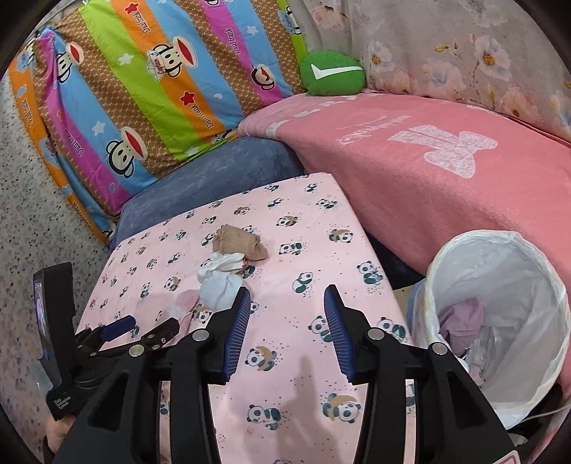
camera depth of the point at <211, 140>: 93.9 cm
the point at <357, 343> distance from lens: 7.4 cm
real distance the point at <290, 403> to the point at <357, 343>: 15.5 cm
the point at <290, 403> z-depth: 17.2 cm
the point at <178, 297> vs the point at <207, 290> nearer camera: the point at <207, 290>
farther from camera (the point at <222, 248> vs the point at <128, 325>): the point at <222, 248>
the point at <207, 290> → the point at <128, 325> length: 12.4 cm
